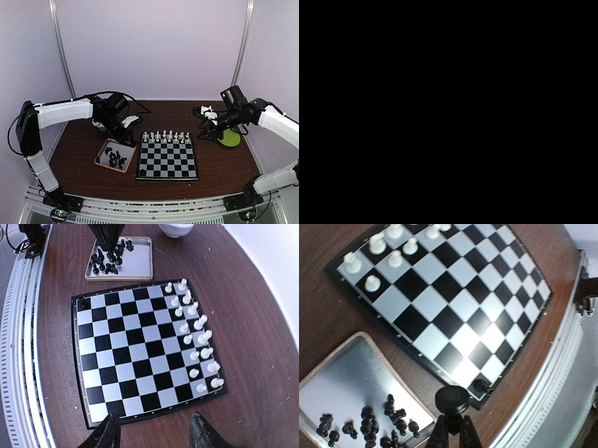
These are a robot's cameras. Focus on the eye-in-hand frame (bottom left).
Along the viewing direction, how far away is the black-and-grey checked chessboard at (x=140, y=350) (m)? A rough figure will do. Approximately 0.30 m
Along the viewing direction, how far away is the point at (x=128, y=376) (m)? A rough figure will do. Approximately 0.28 m
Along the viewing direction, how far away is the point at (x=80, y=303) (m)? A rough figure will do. Approximately 0.31 m
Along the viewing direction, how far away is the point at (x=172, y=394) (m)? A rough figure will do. Approximately 0.27 m
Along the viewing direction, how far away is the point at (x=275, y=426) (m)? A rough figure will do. Approximately 0.28 m
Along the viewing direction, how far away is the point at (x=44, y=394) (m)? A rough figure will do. Approximately 0.26 m
